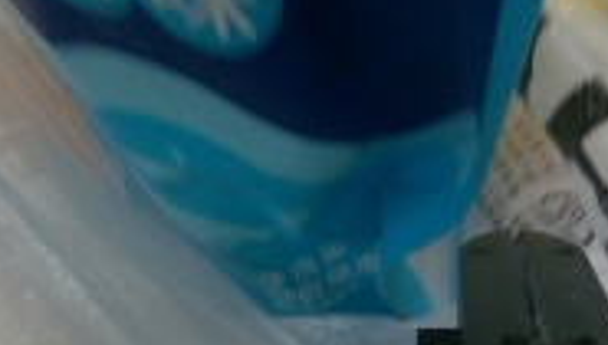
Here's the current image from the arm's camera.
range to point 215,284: 17.1 centimeters.
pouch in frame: Yes.
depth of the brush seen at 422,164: Not in view.
